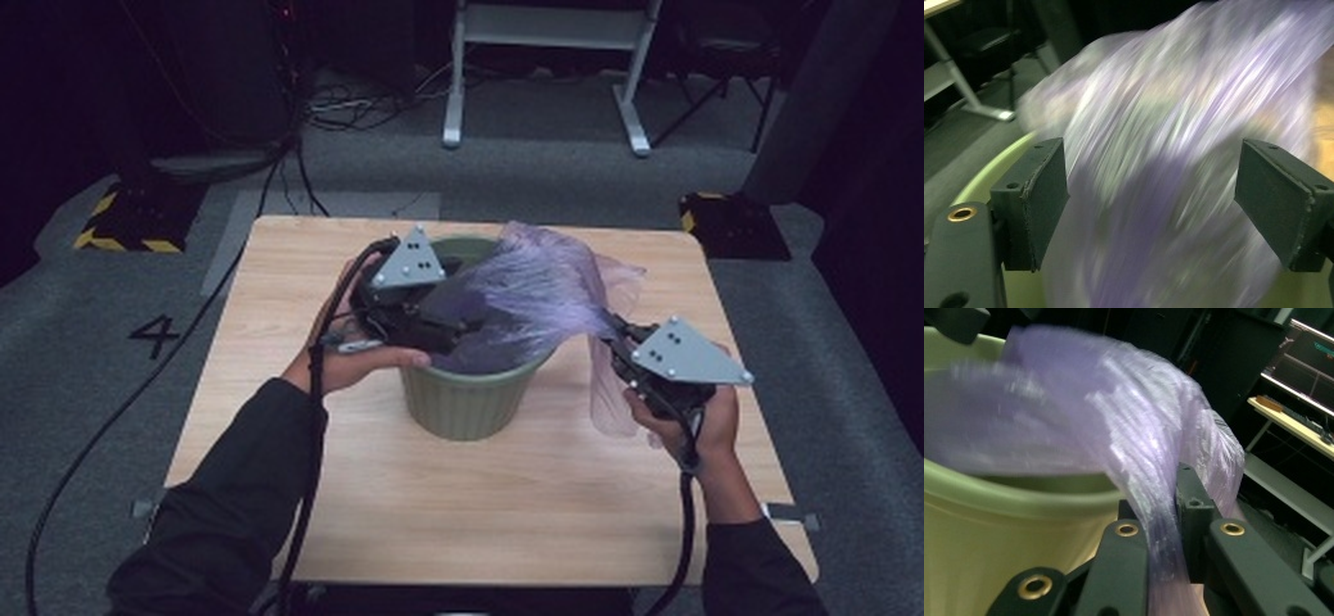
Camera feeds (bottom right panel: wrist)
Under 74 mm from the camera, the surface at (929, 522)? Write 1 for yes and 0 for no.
0

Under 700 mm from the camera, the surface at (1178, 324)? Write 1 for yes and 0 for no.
0

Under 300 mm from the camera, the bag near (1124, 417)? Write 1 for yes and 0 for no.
1

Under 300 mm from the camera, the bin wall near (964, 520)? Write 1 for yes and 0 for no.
1

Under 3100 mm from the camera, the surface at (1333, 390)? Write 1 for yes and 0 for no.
1

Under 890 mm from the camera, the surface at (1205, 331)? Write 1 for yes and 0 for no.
0

